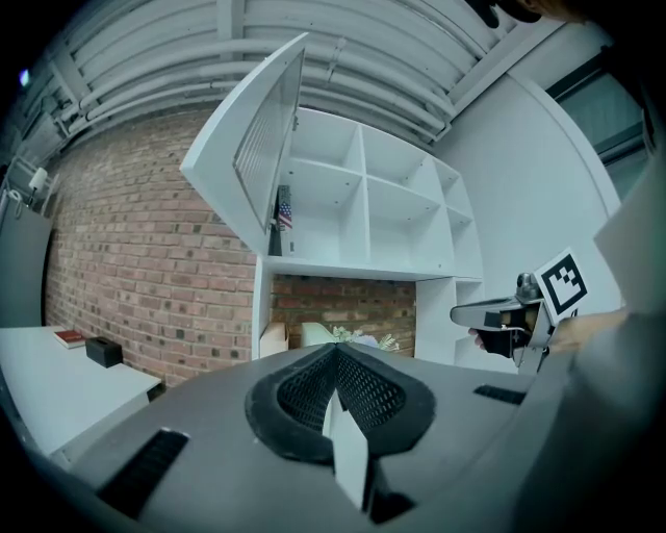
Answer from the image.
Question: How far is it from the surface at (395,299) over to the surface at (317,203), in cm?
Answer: 62.2 cm

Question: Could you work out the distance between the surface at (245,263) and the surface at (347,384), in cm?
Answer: 65.8 cm

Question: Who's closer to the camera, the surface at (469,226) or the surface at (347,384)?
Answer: the surface at (347,384)

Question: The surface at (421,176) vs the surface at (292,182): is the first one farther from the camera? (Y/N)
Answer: Y

